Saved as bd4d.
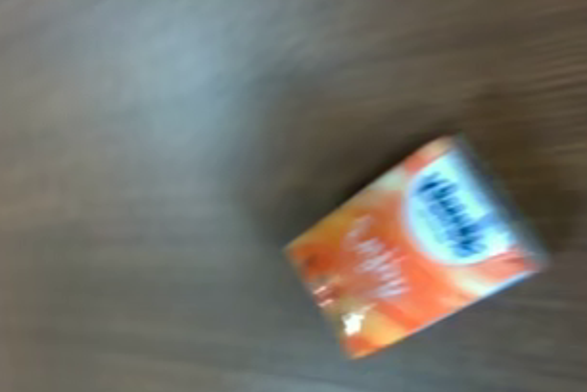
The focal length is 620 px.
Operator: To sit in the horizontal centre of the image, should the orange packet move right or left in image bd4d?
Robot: left
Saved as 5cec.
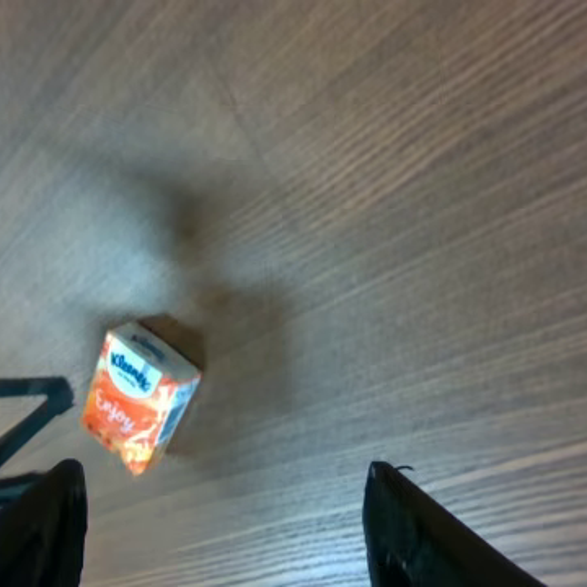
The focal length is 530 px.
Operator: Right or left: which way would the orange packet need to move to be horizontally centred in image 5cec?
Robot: right
